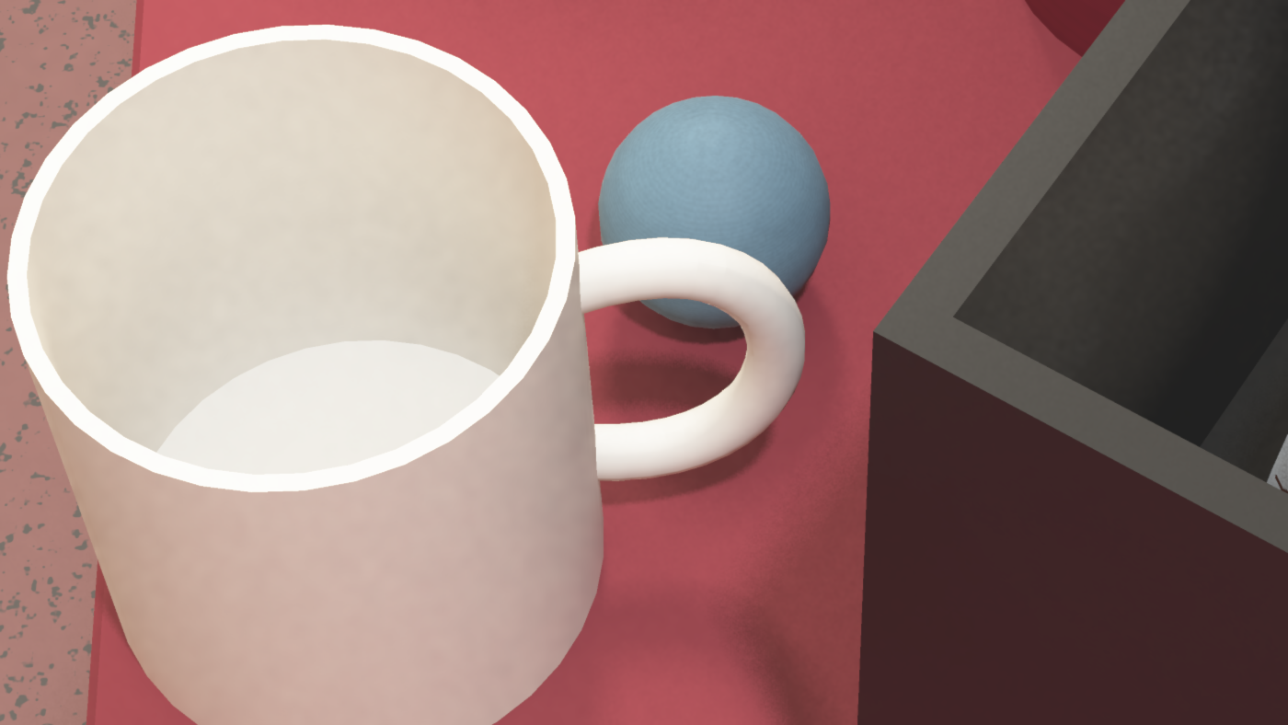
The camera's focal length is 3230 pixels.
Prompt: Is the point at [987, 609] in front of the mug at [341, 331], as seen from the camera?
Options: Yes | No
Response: Yes

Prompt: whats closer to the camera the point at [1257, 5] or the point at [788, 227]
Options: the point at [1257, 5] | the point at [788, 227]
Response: the point at [1257, 5]

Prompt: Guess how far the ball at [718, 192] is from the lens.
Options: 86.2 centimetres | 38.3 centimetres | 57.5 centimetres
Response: 57.5 centimetres

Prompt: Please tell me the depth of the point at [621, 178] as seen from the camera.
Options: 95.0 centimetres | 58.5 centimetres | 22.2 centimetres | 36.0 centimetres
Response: 58.5 centimetres

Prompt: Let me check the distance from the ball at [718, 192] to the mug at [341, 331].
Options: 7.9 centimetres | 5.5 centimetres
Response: 7.9 centimetres

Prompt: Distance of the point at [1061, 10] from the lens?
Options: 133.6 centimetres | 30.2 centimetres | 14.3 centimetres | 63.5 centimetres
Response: 63.5 centimetres

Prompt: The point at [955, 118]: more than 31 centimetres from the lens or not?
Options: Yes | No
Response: Yes

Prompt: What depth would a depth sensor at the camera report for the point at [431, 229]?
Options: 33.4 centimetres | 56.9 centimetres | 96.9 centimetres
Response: 56.9 centimetres

